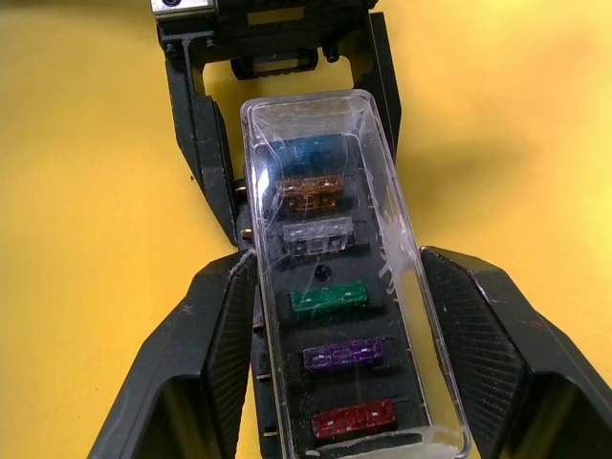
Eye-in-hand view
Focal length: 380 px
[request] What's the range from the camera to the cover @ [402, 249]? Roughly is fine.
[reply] Maybe 10 cm.
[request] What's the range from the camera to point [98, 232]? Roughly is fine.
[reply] Maybe 13 cm.
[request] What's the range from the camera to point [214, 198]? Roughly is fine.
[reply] Maybe 12 cm.
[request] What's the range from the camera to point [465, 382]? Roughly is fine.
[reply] Maybe 8 cm.
